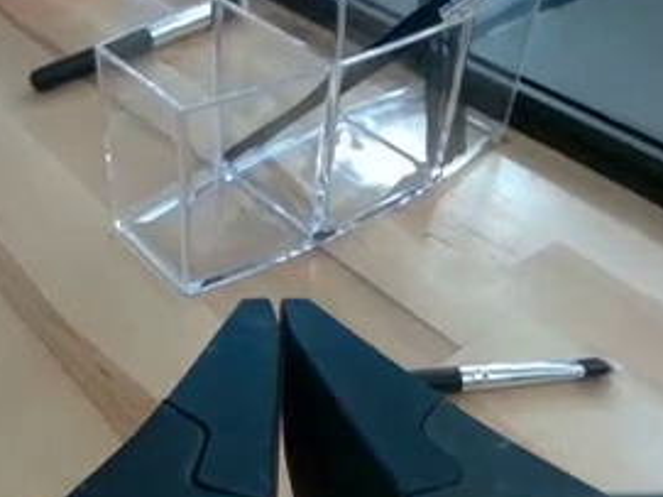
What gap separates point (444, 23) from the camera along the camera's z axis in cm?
29.4

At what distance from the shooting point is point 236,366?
0.272 ft

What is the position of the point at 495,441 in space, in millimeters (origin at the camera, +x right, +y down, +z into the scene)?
(14, 16, 71)

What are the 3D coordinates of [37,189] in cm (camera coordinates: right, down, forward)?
(-12.4, -2.5, 32.2)

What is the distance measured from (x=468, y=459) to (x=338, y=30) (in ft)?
1.00

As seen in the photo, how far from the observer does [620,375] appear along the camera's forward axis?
0.28 metres

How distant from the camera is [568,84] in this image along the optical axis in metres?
2.18

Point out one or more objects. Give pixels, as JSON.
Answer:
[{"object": "holder", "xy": [307, 126]}]

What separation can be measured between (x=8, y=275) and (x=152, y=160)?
0.295 feet

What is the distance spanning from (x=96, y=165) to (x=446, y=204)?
15.1 centimetres

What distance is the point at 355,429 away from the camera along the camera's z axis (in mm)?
73

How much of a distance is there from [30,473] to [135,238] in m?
0.11

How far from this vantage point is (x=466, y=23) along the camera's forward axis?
11.73 inches

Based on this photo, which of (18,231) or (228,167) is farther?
(228,167)

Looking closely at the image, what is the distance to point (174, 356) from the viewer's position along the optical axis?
0.27 meters

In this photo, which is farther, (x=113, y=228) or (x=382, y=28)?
(x=382, y=28)

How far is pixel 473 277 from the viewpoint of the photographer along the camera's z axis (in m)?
0.31

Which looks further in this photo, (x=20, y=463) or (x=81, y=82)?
(x=81, y=82)
